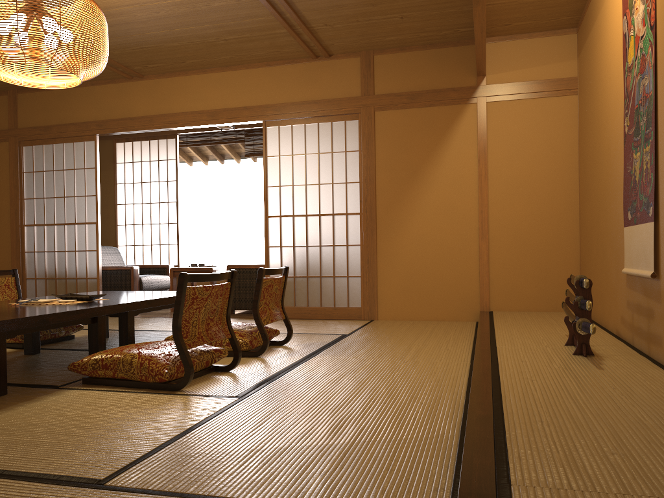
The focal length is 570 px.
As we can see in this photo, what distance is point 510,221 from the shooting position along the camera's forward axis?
16.5 ft

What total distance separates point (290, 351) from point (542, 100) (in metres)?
3.12

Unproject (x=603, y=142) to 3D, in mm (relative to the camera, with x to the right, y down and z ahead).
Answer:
(1823, -794, 3862)

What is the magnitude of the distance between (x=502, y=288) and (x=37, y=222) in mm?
8135

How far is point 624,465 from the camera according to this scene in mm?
1388

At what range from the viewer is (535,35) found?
4.95 meters

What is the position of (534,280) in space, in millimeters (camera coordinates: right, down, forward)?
(1756, 173, 4982)

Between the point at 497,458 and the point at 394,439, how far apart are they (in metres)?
0.50

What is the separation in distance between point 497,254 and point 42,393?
374 centimetres

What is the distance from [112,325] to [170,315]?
2.81 ft

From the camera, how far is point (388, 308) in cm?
532

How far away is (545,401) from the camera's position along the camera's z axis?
6.59ft

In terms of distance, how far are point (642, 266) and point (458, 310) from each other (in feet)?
7.77

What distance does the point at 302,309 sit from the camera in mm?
5554

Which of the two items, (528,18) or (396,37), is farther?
(396,37)

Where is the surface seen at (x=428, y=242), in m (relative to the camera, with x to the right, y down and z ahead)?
(0.87, -0.16, 5.21)

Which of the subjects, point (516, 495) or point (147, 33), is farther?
point (147, 33)

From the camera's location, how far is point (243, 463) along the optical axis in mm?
1713

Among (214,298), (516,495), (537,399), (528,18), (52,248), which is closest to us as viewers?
(516,495)

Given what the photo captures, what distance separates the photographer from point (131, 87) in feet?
19.6

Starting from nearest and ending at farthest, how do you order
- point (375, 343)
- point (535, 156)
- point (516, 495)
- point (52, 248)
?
point (516, 495) < point (375, 343) < point (535, 156) < point (52, 248)

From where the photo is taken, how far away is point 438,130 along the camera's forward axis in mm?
5178
